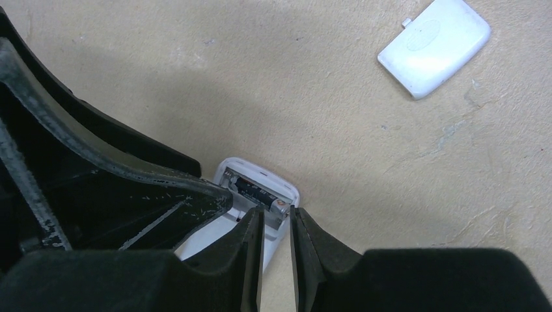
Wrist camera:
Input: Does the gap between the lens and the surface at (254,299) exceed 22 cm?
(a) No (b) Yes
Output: a
